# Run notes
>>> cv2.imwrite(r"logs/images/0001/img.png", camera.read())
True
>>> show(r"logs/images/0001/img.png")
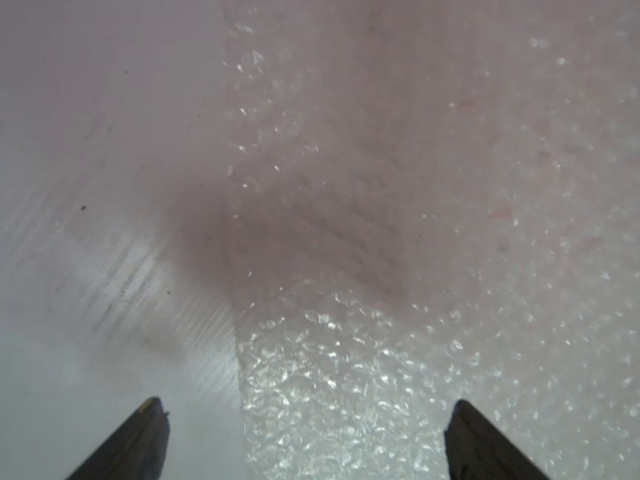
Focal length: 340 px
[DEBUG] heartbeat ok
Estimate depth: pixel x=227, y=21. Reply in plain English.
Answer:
8.9 cm.
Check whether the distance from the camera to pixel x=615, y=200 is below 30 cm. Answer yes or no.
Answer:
yes
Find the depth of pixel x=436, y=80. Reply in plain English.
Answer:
10.3 cm from the camera.
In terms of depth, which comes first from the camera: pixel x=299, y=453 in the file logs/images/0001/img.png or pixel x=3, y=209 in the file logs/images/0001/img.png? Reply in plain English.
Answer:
That would be pixel x=3, y=209 in the file logs/images/0001/img.png.
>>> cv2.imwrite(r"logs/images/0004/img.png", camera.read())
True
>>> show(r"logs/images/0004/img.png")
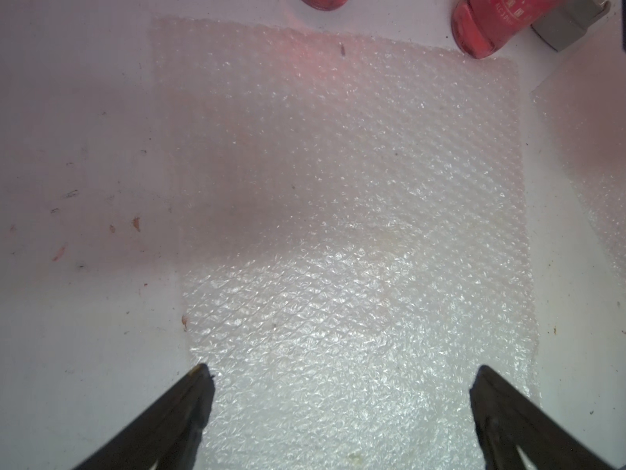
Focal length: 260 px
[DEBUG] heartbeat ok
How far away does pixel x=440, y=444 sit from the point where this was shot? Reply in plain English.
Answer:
Roughly 22.1 cm.
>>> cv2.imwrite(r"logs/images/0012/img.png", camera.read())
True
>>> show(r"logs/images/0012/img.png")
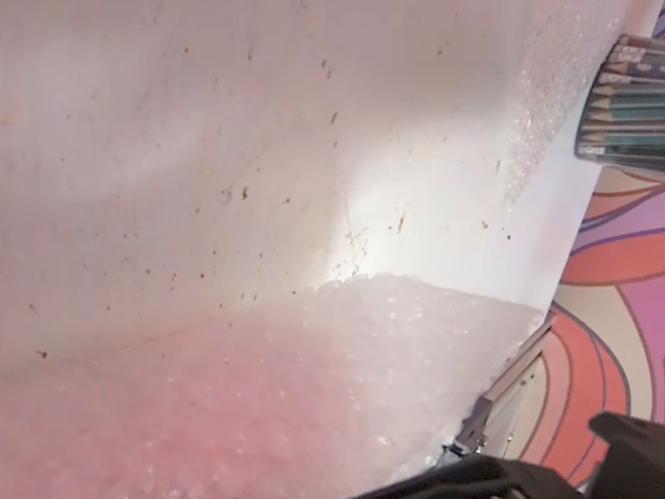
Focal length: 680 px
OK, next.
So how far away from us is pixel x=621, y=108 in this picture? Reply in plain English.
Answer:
52.4 cm or so.
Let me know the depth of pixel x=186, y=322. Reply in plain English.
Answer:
I'd estimate 18.6 cm.
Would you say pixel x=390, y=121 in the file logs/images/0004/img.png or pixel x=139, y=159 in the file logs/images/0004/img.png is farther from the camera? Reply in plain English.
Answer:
Pixel x=390, y=121 in the file logs/images/0004/img.png is farther.
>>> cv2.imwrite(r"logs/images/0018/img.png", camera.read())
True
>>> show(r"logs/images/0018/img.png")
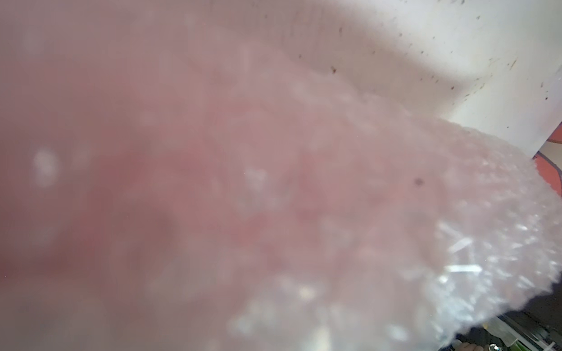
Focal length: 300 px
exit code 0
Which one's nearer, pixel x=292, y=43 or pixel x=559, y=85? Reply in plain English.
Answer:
Closer: pixel x=292, y=43
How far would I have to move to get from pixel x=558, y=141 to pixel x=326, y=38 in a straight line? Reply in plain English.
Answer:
That's roughly 69.6 cm.
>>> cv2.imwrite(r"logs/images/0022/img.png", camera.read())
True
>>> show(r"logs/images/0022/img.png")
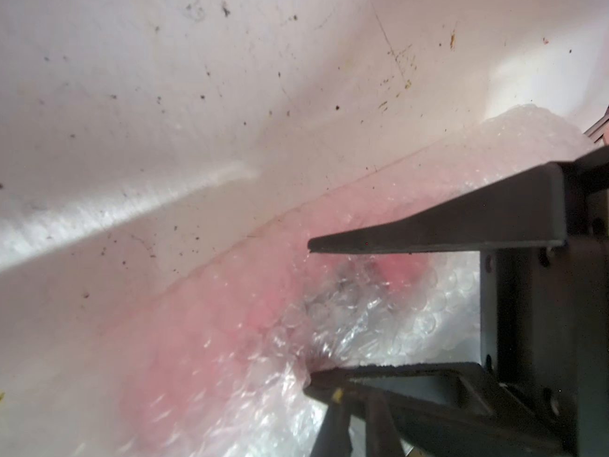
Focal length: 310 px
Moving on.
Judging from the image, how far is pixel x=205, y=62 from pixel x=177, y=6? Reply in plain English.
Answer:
The distance is about 1.4 cm.
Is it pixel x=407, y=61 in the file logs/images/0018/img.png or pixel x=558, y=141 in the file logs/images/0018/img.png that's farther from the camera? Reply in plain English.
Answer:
The more distant is pixel x=558, y=141 in the file logs/images/0018/img.png.
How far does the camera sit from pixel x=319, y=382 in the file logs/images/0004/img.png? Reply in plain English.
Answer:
I'd say 19.4 cm.
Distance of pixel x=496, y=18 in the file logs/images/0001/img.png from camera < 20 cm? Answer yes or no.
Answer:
yes
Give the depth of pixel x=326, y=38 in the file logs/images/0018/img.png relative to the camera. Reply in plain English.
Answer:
That's 9.3 cm.
